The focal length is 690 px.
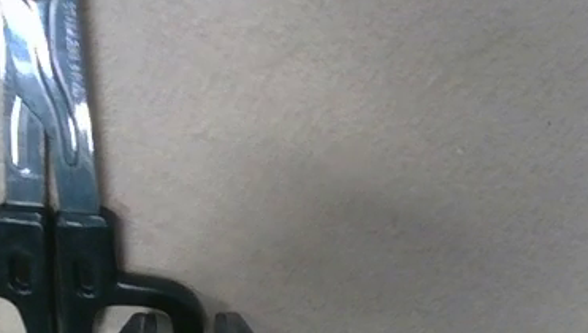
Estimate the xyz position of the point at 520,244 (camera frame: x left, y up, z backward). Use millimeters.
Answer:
(-44, -16, -143)

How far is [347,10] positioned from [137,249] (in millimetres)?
62

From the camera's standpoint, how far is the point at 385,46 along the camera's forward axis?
0.128 metres

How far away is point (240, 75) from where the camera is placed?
129 millimetres

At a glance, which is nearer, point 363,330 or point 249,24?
point 249,24

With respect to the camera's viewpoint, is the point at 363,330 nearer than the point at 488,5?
No

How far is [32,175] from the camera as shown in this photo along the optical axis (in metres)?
0.132

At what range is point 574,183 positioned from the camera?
0.139 m

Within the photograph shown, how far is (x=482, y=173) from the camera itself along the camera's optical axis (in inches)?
5.40

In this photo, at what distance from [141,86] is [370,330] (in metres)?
0.071

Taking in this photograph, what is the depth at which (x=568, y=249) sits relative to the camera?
0.472 feet

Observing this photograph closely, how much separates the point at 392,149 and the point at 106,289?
6.4 cm

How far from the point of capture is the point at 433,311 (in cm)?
14.9

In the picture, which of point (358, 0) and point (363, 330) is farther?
point (363, 330)

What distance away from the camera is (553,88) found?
132 millimetres

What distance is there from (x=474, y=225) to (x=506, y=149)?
0.053ft

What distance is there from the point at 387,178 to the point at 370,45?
0.026 m

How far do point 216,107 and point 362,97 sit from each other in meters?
0.027

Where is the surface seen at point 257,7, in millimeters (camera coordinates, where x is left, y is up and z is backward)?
(7, 27, -124)

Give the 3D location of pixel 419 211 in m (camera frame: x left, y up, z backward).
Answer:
(-0.024, -0.009, -0.140)

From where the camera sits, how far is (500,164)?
0.448ft
